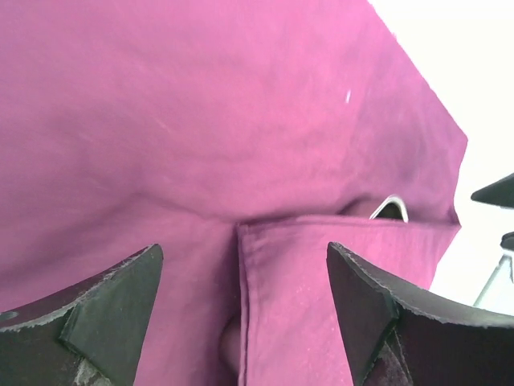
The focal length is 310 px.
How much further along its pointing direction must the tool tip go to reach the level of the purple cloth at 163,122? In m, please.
0.095 metres from the fingertips.

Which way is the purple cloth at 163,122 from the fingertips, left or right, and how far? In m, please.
Looks like 0.057 metres to the left.

